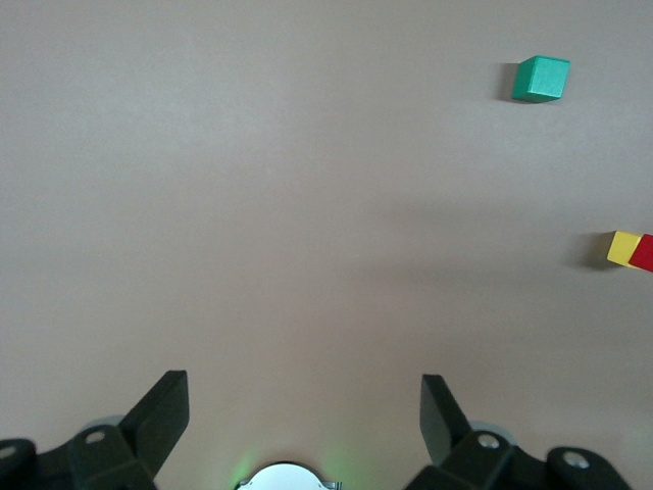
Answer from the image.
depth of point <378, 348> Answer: 26.7 in
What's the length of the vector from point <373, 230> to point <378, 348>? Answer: 8.1 in
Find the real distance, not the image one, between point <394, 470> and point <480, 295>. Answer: 14.5 in
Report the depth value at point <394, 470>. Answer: 28.9 in
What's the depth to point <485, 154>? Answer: 23.9 in
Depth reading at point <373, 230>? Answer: 24.9 in
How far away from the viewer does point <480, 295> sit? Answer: 25.9 in
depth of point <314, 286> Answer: 25.7 in
